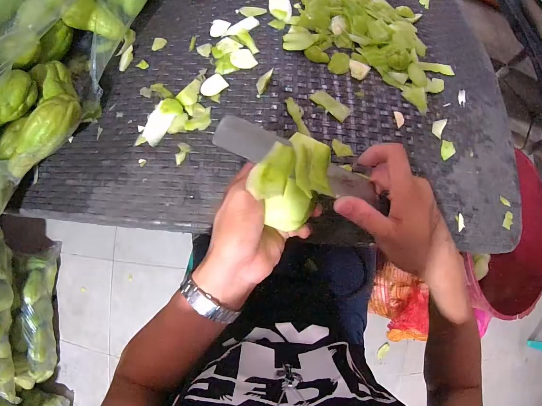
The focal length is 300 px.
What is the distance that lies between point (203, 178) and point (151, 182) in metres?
0.069

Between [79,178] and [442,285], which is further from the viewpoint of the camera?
[79,178]

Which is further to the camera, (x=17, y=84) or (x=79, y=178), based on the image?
(x=79, y=178)

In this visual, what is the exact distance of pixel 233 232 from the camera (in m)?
0.248

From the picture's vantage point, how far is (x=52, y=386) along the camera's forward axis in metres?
0.796

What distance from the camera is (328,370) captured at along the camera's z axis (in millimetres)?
283

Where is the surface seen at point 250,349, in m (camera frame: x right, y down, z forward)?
(-0.020, 0.178, 0.329)

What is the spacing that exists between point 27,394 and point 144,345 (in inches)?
44.70

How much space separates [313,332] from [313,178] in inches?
8.54

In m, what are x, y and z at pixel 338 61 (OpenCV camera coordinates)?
(0.106, -0.206, 0.393)

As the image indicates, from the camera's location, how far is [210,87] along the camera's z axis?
39.3 centimetres

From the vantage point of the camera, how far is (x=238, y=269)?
0.847ft

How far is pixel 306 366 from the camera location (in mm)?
307

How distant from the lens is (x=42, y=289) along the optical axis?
818mm

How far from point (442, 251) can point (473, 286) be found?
412 mm

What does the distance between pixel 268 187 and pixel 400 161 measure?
0.441 ft

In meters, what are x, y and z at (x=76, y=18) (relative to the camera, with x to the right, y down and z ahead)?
(-0.293, -0.309, 0.327)

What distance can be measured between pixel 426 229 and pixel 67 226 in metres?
1.217

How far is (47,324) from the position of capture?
0.808 m

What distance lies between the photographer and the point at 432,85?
395 mm
